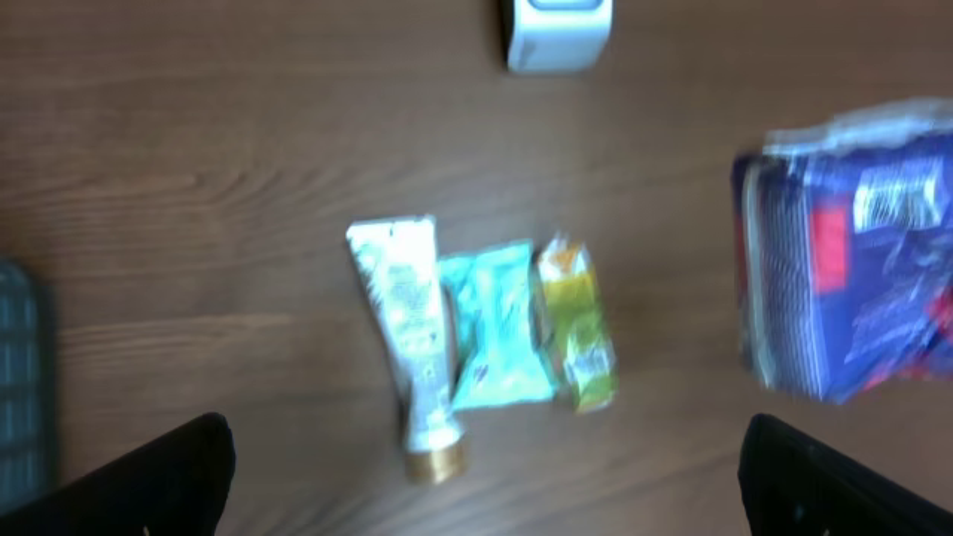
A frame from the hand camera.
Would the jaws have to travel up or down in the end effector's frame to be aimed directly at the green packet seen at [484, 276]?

down

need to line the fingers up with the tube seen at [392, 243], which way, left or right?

left

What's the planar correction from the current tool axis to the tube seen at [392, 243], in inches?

left 2.9 inches and down 3.5 inches

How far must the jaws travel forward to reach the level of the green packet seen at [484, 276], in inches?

11.9 inches

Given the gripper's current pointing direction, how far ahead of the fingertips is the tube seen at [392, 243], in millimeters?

308 millimeters

